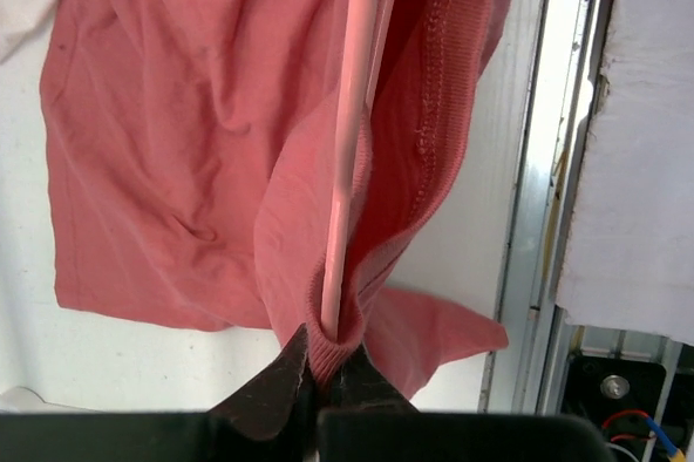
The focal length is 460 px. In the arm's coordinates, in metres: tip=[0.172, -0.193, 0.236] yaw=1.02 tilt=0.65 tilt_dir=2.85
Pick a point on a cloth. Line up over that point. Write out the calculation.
Cloth: at (189, 111)
Going straight down, the gripper lands at: (400, 234)
Error right in the image ~ -0.156 m
Error up in the image ~ 0.092 m
Image right, in the arm's axes = (cos(yaw), sin(yaw)) = (cos(1.02), sin(1.02)) = (0.523, 0.852)
Image up, in the arm's axes = (-sin(yaw), cos(yaw)) = (-0.852, 0.523)
Move = error right * image right + error up * image up = -0.156 * (0.523, 0.852) + 0.092 * (-0.852, 0.523) = (-0.160, -0.085) m
New position = tip + move = (0.172, -0.193) + (-0.160, -0.085) = (0.012, -0.278) m
Distance to move = sqrt((-0.160)**2 + (-0.085)**2) = 0.181 m
Already lined up (within 0.02 m)? 0.181 >= 0.02, so no
